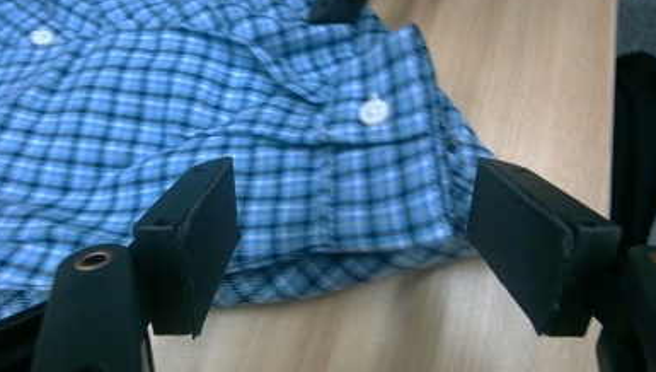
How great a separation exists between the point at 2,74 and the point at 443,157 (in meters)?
0.23

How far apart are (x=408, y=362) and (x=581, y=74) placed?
5.77 inches

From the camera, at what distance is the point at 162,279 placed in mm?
69

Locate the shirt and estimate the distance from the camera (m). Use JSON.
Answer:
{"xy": [174, 122], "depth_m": 0.171}

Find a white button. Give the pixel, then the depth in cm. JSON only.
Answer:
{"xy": [374, 110], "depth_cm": 15.1}

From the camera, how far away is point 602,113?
158 millimetres

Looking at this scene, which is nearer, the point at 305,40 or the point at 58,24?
the point at 305,40

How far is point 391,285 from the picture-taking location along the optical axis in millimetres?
135

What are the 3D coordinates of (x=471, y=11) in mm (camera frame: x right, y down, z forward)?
(73, -89, 187)

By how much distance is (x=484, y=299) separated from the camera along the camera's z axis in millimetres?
131

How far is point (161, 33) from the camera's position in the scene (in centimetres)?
17.9

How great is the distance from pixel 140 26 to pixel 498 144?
0.601 feet

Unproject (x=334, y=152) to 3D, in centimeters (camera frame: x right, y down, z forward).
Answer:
(0.3, -1.4, 15.3)

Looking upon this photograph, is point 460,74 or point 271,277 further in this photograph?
point 460,74

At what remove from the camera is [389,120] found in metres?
0.15

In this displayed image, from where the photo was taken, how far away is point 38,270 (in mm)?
137

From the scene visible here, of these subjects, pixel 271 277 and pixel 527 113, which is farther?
pixel 527 113

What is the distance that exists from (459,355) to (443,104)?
0.310 ft

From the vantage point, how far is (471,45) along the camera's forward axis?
17.8cm
